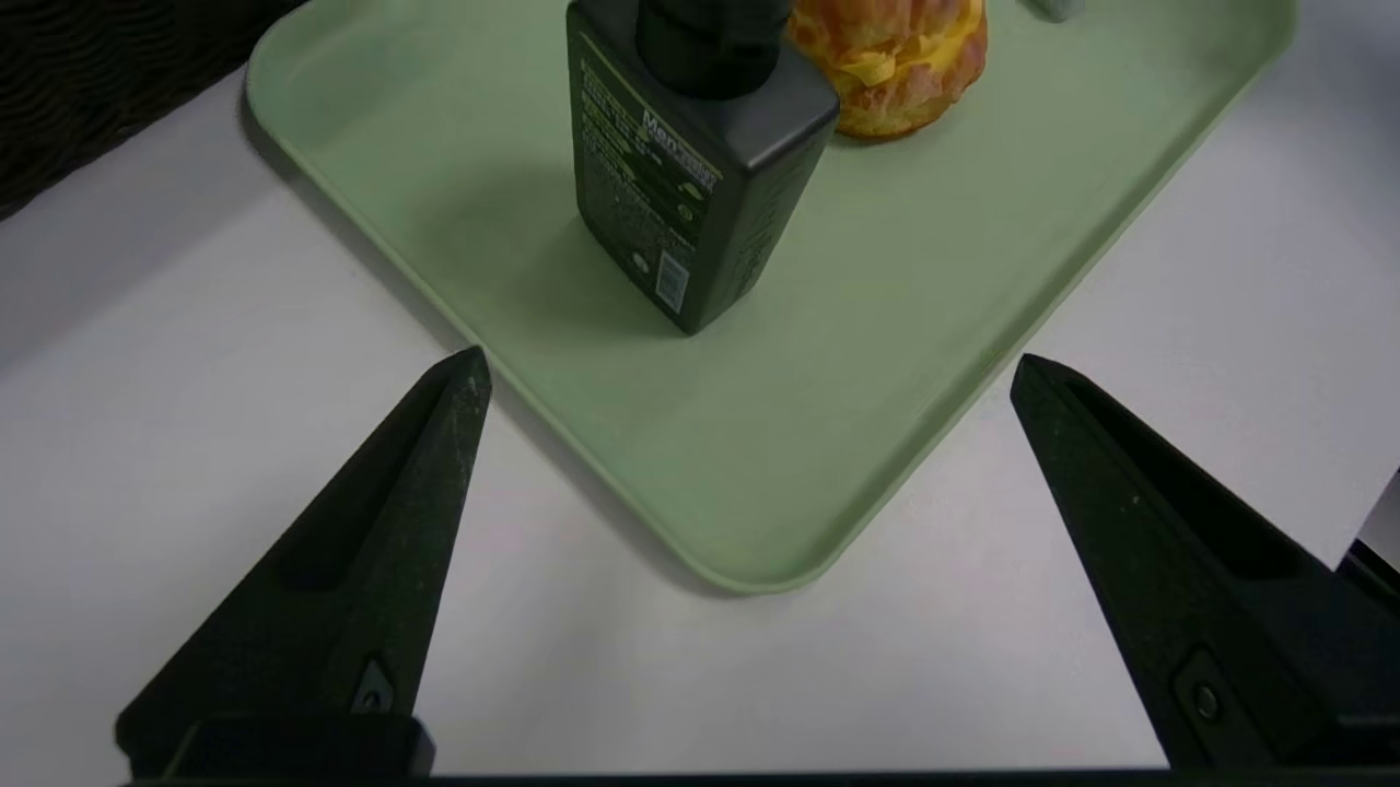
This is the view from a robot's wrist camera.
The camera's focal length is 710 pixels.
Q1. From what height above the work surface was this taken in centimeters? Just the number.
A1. 23.5

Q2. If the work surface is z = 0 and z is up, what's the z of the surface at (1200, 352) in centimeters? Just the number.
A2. 0.0

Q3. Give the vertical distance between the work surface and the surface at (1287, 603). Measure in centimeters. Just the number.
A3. 16.7

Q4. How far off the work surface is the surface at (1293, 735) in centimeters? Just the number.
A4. 16.9

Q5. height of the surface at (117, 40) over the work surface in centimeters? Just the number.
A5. 4.1

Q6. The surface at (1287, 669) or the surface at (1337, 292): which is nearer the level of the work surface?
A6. surface at (1337, 292)

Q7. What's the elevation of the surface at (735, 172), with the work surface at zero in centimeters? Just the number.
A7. 10.0

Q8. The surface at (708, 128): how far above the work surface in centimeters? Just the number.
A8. 10.2

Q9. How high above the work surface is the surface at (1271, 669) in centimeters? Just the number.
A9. 16.9

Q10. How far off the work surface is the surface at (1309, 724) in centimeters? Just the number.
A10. 17.2

